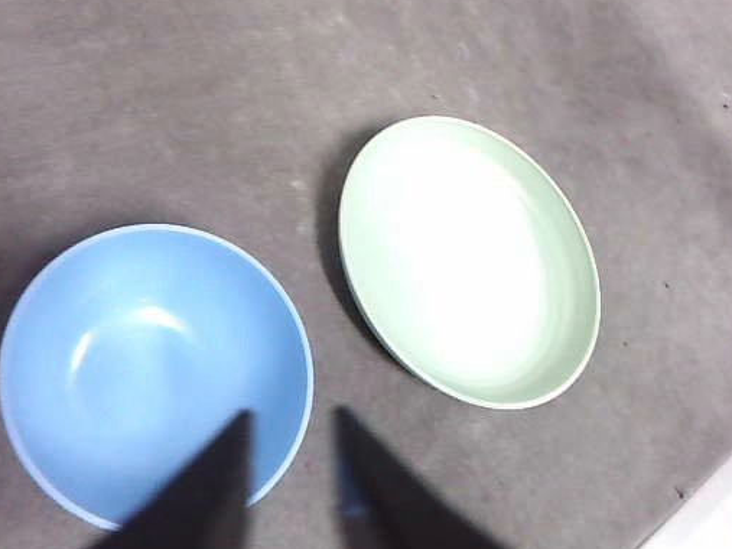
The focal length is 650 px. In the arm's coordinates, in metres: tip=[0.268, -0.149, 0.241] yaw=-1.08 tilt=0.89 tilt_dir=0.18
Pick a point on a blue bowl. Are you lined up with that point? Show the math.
Blue bowl: at (150, 333)
Spot straight below the gripper: (130, 536)
Offset right in the image ≈ -0.003 m
Offset up in the image ≈ 0.097 m
Image right, in the arm's axes = (cos(yaw), sin(yaw)) = (cos(-1.08), sin(-1.08)) = (0.471, -0.882)
Image up, in the arm's axes = (-sin(yaw), cos(yaw)) = (0.882, 0.471)
Move = offset right × image right + offset up × image up = -0.003 × (0.471, -0.882) + 0.097 × (0.882, 0.471) = (0.084, 0.048) m
Target = tip + move = (0.268, -0.149) + (0.084, 0.048) = (0.352, -0.101) m
Distance to move = √(0.084² + 0.048²) = 0.097 m
Lined up (within 0.02 m)? 0.097 ≥ 0.02, so no
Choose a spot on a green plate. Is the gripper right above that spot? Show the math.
Green plate: at (468, 260)
Spot straight below the gripper: (130, 536)
Offset right in the image ≈ 0.206 m
Offset up in the image ≈ 0.179 m
Image right, in the arm's axes = (cos(yaw), sin(yaw)) = (cos(-1.08), sin(-1.08)) = (0.471, -0.882)
Image up, in the arm's axes = (-sin(yaw), cos(yaw)) = (0.882, 0.471)
Move = offset right × image right + offset up × image up = 0.206 × (0.471, -0.882) + 0.179 × (0.882, 0.471) = (0.255, -0.097) m
Target = tip + move = (0.268, -0.149) + (0.255, -0.097) = (0.523, -0.246) m
Distance to move = √(0.255² + (-0.097)²) = 0.273 m
Lined up (within 0.02 m)? 0.273 ≥ 0.02, so no
